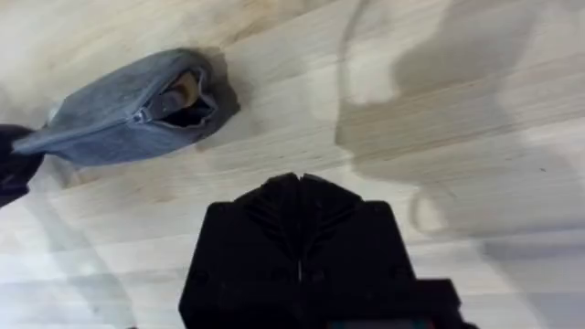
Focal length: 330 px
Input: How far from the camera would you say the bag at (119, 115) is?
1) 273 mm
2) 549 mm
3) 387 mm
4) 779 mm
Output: 1) 273 mm
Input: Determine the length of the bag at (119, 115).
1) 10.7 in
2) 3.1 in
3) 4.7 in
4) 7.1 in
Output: 4) 7.1 in
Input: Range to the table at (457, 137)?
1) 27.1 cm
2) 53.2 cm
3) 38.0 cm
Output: 1) 27.1 cm
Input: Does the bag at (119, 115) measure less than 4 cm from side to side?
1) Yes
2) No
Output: 2) No
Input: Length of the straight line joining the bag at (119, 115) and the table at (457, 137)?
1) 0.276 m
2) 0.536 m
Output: 1) 0.276 m
